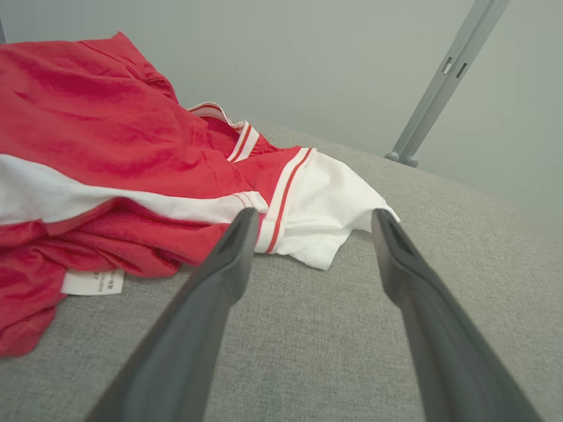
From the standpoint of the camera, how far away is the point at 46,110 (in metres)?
0.178

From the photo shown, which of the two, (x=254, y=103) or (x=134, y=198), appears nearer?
(x=134, y=198)

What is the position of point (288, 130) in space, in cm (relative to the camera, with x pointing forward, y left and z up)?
(38.4, -1.1, 10.9)

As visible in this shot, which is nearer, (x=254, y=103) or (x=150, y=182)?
(x=150, y=182)

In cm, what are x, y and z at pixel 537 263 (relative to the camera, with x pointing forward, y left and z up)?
(29.2, -29.0, -6.0)

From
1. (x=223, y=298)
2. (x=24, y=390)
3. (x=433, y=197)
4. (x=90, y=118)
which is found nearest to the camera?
(x=223, y=298)

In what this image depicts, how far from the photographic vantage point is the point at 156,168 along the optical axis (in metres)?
0.208

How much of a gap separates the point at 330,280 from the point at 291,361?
0.209ft

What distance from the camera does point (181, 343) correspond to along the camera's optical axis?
0.213 ft

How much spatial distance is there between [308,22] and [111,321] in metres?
0.606

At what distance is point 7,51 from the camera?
0.180 m

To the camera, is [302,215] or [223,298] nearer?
[223,298]

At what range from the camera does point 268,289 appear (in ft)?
0.626

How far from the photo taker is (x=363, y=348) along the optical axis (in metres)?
0.178

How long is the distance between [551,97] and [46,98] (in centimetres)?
89.2

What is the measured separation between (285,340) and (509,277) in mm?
242

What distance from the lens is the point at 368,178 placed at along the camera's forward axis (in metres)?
0.330

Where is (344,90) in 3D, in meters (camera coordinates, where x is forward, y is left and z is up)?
(0.641, -0.148, 0.281)

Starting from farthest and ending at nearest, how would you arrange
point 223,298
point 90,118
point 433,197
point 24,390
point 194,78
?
point 194,78 > point 433,197 > point 90,118 > point 24,390 > point 223,298

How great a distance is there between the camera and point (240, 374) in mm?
155

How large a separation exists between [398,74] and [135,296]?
2.203ft

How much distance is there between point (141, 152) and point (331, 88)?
54.3 centimetres

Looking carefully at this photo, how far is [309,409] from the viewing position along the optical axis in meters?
0.151
